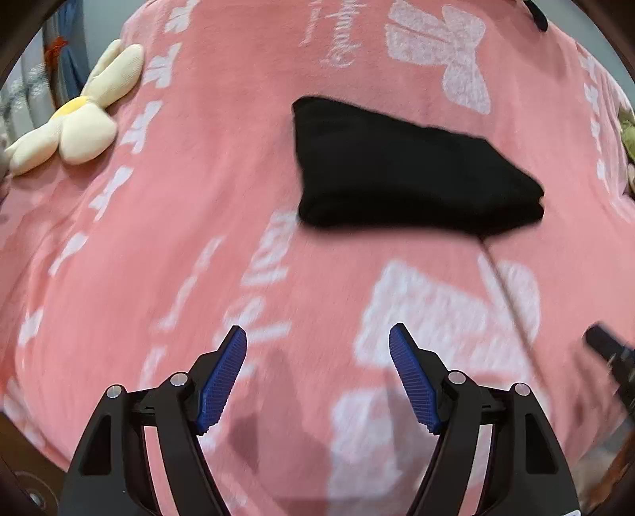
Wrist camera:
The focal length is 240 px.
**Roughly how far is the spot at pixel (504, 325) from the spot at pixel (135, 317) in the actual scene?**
323mm

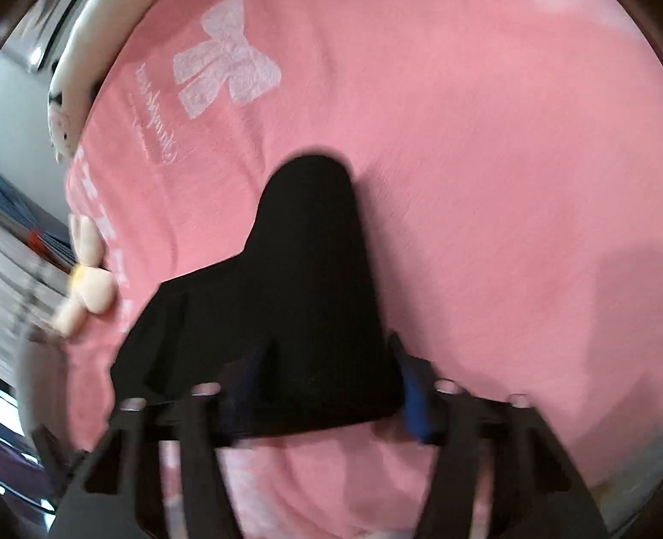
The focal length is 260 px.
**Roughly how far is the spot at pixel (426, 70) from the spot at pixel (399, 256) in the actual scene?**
257mm

